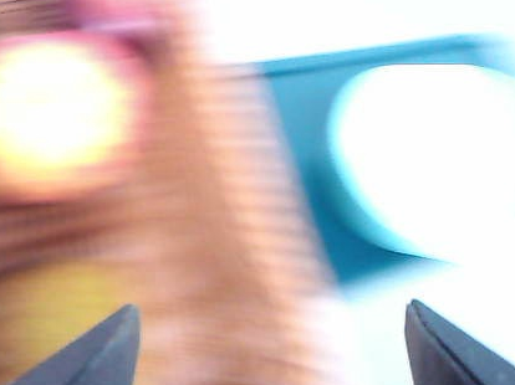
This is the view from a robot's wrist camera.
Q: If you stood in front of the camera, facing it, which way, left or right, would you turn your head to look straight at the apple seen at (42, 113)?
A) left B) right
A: B) right
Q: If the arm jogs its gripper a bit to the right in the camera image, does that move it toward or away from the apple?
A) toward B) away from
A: B) away from
